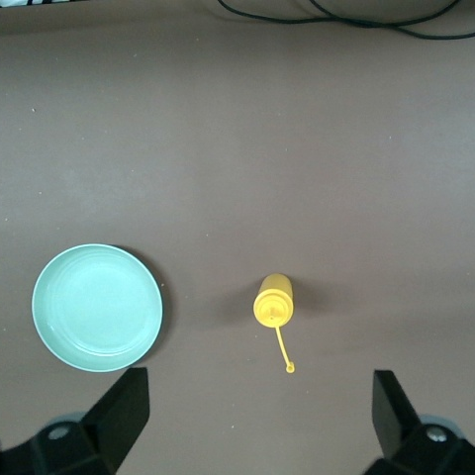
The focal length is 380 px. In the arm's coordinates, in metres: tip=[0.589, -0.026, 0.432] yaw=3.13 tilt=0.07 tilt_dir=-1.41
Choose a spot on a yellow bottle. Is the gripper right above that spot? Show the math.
Yellow bottle: at (274, 299)
Where the gripper would land: (283, 265)
Error right in the image ≈ -0.009 m
Error up in the image ≈ -0.023 m
Image right, in the arm's axes = (cos(yaw), sin(yaw)) = (cos(3.13), sin(3.13)) = (-1.000, 0.012)
Image up, in the arm's axes = (-sin(yaw), cos(yaw)) = (-0.012, -1.000)
Move = error right · image right + error up · image up = -0.009 · (-1.000, 0.012) + (-0.023) · (-0.012, -1.000) = (0.009, 0.023) m
Target = tip + move = (0.589, -0.026) + (0.009, 0.023) = (0.598, -0.003) m
Length of the move = √(0.009² + 0.023²) = 0.025 m
Lined up (within 0.02 m)? 0.025 ≥ 0.02, so no
